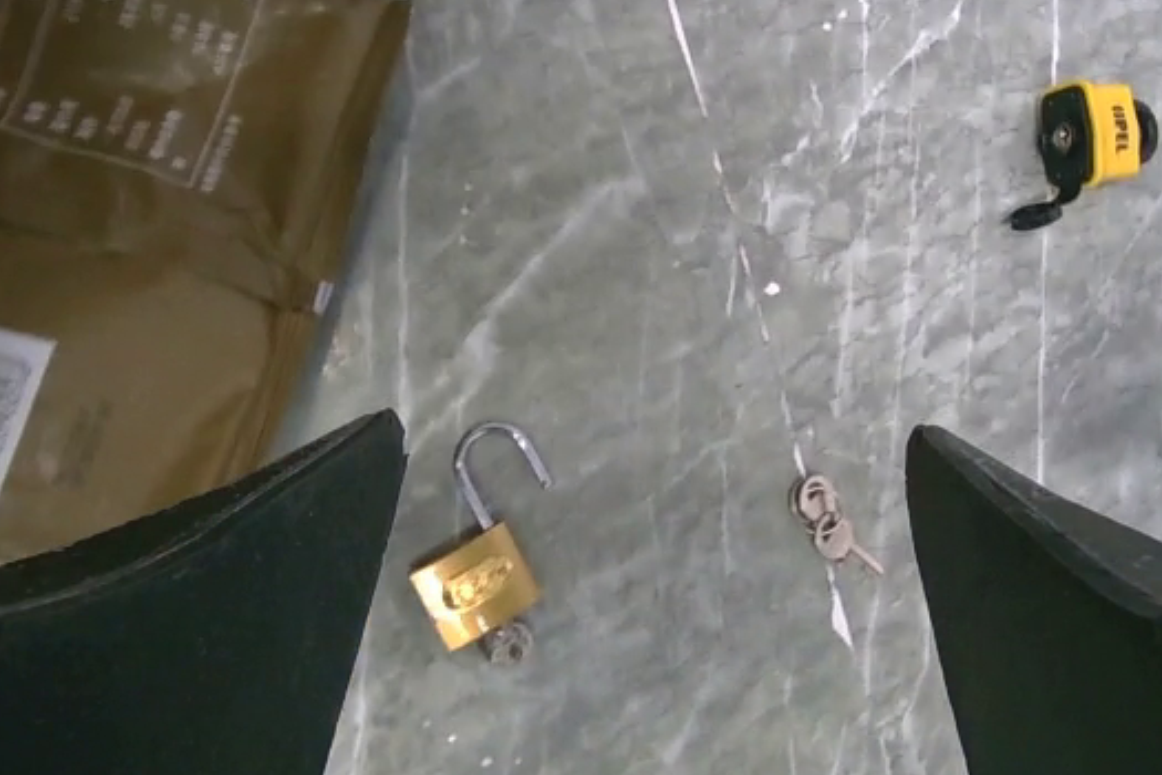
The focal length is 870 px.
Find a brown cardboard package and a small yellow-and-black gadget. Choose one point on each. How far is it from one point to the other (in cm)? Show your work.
Brown cardboard package: pixel (138, 200), depth ≈ 24.6 cm
Small yellow-and-black gadget: pixel (1094, 138), depth ≈ 39.0 cm
Difference across the image ≈ 34.5 cm
Depth difference = 39.0 - 24.6 = 14.4 cm
Straight-line distance = sqrt(difference across the image^2 + depth difference^2) = sqrt(34.5^2 + 14.4^2) = 37.4 cm
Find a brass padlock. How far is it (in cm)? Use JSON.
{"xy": [476, 581], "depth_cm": 30.2}
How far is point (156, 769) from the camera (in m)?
0.081
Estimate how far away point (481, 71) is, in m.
0.330
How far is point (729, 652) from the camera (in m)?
0.342
